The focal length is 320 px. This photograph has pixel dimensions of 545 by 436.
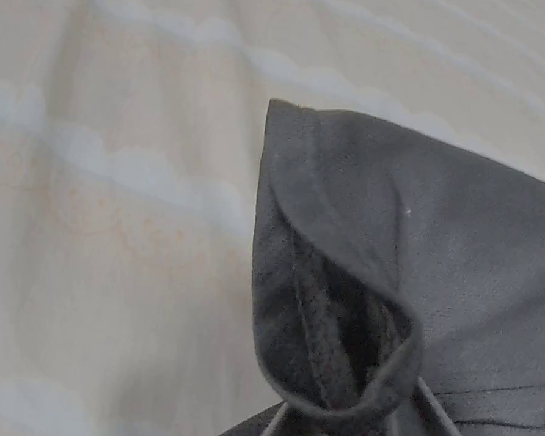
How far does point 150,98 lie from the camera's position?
0.118 metres

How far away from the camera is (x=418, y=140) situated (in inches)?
5.41

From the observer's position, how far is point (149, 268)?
3.73 inches

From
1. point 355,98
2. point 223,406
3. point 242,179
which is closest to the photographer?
point 223,406

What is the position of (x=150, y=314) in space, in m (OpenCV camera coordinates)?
(-0.035, 0.027, 0.090)

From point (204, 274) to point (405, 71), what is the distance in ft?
0.461

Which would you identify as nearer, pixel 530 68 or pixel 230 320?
pixel 230 320

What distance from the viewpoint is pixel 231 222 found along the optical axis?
0.338ft

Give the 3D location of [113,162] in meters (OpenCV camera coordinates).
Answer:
(-0.055, -0.017, 0.106)

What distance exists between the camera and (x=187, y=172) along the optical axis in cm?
10.8

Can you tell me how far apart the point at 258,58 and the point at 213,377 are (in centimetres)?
12.4

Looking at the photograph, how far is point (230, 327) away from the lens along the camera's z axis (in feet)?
0.296

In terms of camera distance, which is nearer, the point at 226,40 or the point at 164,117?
the point at 164,117

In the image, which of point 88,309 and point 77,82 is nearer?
point 88,309

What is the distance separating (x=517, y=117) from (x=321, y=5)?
0.141 metres

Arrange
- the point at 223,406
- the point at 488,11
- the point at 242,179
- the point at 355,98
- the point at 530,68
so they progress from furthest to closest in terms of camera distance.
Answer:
the point at 488,11, the point at 530,68, the point at 355,98, the point at 242,179, the point at 223,406

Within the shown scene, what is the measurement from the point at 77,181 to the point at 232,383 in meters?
0.079

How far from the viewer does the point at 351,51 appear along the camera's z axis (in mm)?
147

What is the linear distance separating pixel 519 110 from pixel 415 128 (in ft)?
0.308

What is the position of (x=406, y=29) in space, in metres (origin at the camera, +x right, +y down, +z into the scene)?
(0.079, -0.119, 0.166)

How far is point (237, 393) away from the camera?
8.3 cm

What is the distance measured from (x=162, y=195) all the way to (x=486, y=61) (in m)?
0.217

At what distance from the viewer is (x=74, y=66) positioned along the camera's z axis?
120 millimetres
